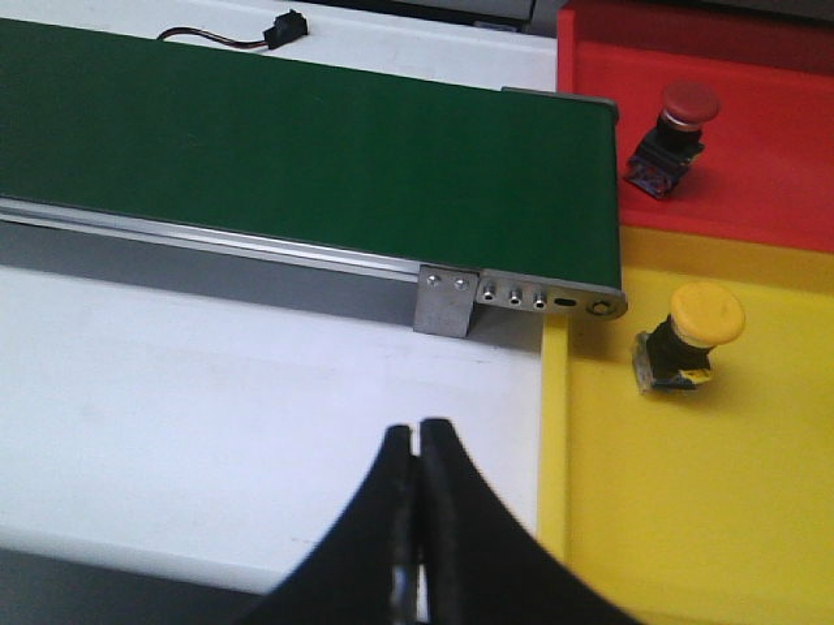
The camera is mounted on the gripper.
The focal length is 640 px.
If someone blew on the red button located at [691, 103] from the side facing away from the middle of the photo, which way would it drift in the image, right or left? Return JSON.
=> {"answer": "left"}
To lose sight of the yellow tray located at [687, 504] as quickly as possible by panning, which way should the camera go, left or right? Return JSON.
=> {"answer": "left"}
